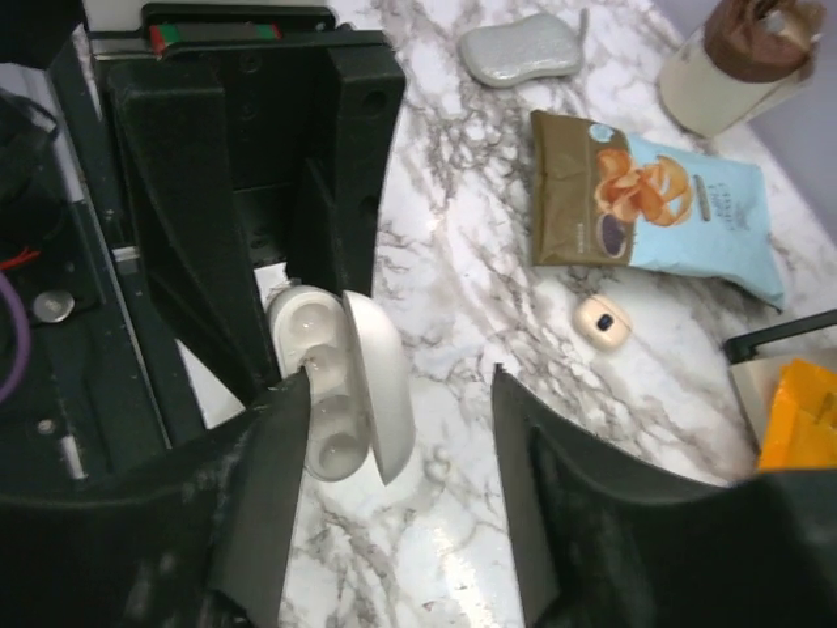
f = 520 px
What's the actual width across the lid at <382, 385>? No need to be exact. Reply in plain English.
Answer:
Probably around 17 millimeters.
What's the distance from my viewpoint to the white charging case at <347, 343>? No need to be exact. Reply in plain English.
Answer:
Maybe 164 millimeters.
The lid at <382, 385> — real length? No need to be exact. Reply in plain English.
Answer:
Around 58 millimeters, longest side.
